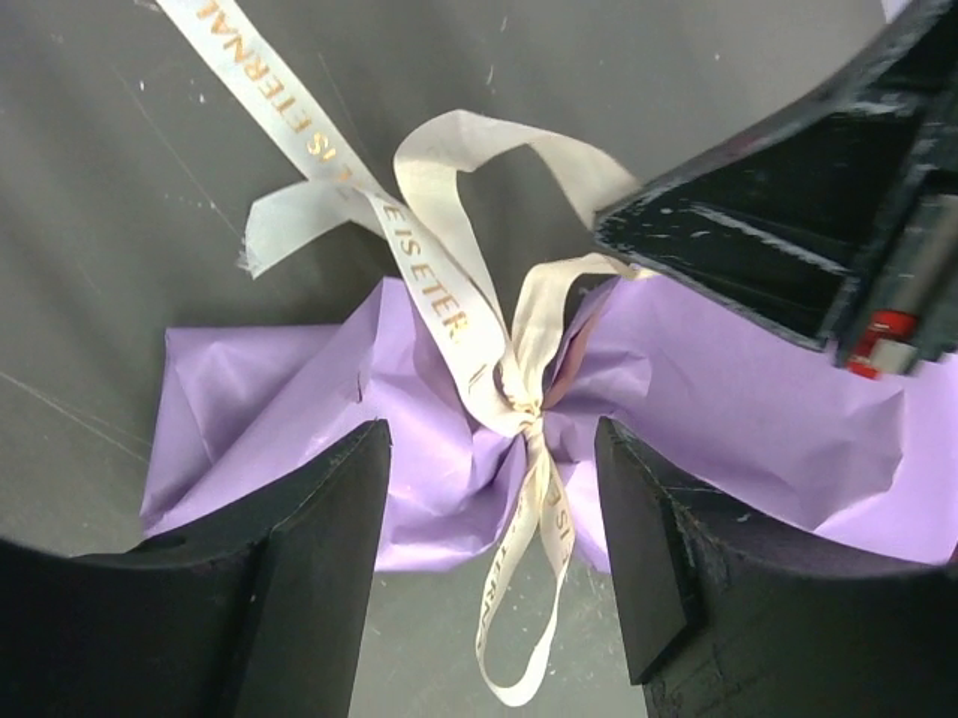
gripper pushed 110 mm where it points... still short of the cream ribbon at (497,370)?
Answer: No.
Hey, is the hand aimed at the cream ribbon at (497,370) to within about 30 mm?
Answer: No.
